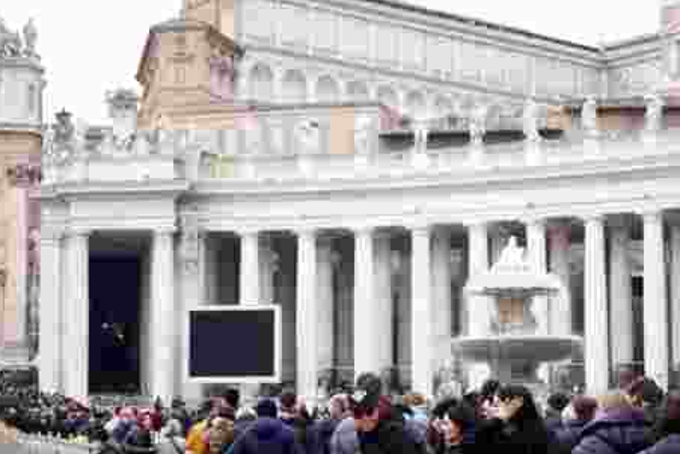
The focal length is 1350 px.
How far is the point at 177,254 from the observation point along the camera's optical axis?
202 feet

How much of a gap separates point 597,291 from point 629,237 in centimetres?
731

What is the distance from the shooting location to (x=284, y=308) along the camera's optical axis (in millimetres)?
68432

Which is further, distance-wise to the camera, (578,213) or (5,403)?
(5,403)

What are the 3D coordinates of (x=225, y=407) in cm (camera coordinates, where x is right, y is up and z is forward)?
(-164, -260, 1947)

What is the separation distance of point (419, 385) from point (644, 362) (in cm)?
963

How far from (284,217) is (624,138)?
15708 millimetres

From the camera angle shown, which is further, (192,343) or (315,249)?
(315,249)

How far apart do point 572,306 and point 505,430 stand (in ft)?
184

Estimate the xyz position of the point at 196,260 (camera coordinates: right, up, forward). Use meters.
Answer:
(-6.42, -1.50, 61.24)

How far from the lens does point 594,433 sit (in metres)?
10.0

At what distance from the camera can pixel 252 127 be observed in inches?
2816

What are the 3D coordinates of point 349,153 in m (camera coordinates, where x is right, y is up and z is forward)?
(0.45, 3.54, 64.96)

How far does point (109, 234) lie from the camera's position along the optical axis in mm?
62218

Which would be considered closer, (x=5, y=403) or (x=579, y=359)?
(x=579, y=359)

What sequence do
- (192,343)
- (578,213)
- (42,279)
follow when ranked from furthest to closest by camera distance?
(42,279) > (578,213) > (192,343)

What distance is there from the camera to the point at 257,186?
198 ft

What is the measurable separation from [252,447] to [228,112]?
58457mm

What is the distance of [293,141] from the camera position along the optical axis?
7055 centimetres

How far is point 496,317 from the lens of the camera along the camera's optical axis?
3467 cm

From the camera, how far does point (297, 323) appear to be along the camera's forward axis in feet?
199

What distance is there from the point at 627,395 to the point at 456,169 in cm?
4617

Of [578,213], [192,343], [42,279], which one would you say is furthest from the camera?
[42,279]
